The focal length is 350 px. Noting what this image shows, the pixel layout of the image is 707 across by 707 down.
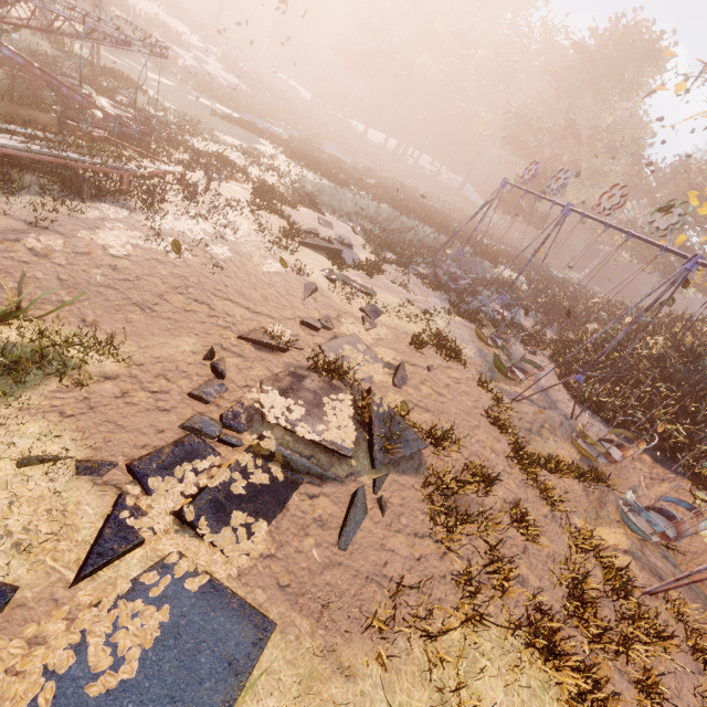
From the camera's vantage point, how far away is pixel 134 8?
37.4 meters

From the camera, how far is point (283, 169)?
74.3 feet

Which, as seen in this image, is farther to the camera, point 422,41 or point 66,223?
point 422,41

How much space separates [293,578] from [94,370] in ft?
15.3

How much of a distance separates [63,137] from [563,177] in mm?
18298

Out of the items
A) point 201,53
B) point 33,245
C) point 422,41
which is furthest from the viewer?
point 422,41

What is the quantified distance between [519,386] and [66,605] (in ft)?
48.8

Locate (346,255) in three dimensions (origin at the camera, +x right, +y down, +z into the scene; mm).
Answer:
(-336, -4572, 16531)

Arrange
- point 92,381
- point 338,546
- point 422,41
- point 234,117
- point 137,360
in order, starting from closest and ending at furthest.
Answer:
point 338,546 → point 92,381 → point 137,360 → point 234,117 → point 422,41

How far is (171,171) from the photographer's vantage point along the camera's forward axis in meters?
12.7

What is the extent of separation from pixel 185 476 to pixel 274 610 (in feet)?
7.15

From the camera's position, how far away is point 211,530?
15.4 feet

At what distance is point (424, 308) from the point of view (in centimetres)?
1590

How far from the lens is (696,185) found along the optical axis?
3969cm

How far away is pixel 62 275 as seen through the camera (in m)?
7.09

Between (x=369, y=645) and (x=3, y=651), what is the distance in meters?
3.77

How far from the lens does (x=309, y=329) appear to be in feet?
33.1

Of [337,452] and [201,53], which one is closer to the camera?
[337,452]

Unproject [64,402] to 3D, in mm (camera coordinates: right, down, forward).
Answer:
(-4341, 739, 5312)

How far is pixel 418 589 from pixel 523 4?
8190cm

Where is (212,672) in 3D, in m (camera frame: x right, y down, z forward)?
(-1.47, 3.33, 3.70)

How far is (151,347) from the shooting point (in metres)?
6.95

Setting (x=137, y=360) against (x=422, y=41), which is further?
(x=422, y=41)
